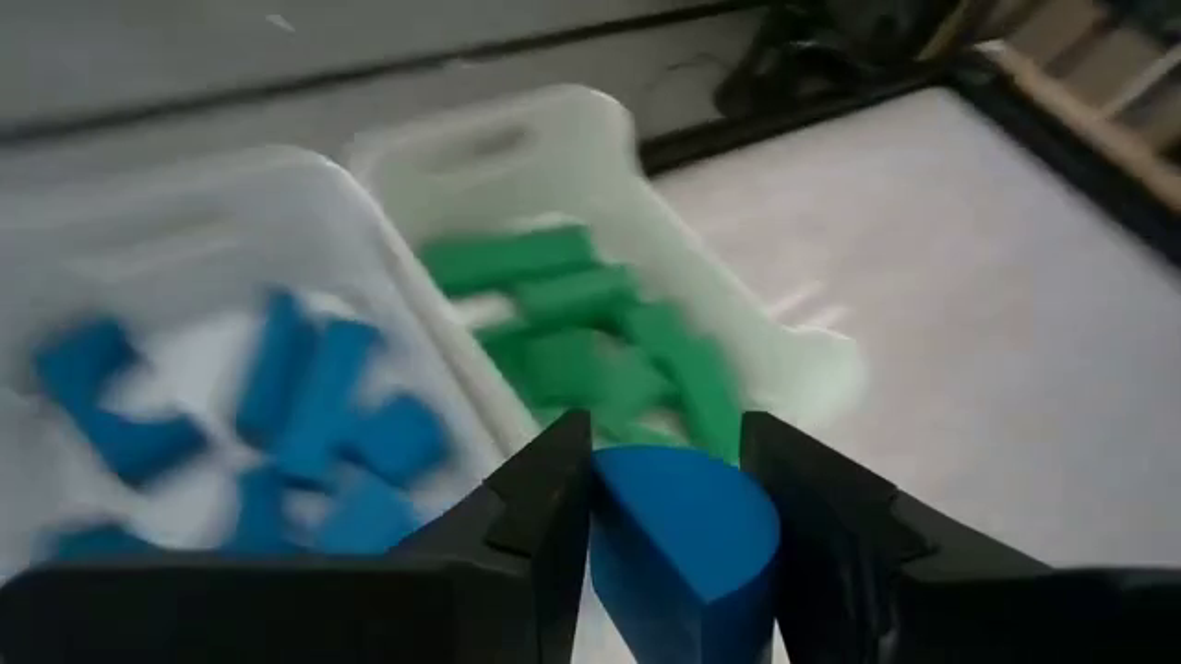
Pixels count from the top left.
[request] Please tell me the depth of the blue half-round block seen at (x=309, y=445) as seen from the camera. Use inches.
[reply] Roughly 9.0 inches from the viewpoint.
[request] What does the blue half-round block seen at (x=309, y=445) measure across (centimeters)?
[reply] Just about 2.4 centimeters.
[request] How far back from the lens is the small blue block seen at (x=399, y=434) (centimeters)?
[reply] Approximately 23.4 centimeters.
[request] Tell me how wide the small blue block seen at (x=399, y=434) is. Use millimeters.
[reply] 33 millimeters
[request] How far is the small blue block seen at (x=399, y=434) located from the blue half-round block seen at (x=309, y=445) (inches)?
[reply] I'd say 1.3 inches.
